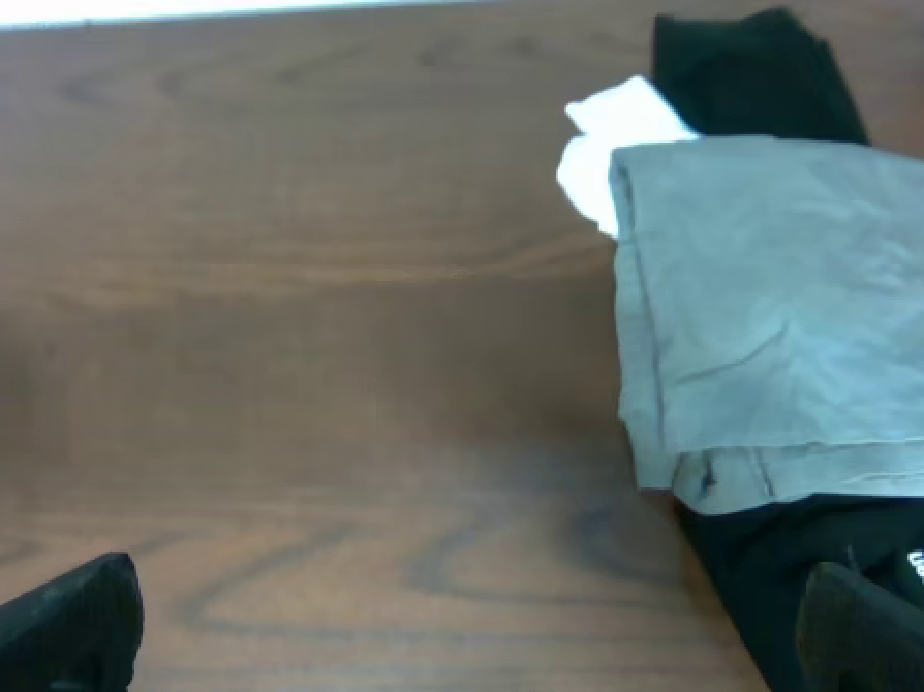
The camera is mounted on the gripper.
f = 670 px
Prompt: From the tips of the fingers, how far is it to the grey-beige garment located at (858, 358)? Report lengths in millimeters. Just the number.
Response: 363

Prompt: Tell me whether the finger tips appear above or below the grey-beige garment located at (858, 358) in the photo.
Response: below

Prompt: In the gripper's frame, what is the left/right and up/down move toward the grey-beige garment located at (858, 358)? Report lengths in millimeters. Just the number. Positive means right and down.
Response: [220, 81]

